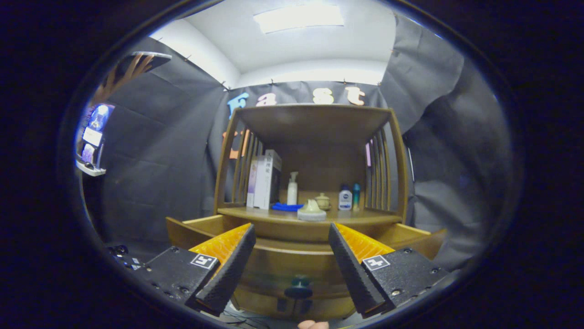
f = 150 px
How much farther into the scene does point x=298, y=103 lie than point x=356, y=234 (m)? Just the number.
1.078
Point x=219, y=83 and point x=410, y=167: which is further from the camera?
point x=219, y=83
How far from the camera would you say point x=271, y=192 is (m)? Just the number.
0.573
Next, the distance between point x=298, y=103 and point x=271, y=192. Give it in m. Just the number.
0.988
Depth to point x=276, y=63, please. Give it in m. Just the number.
1.851
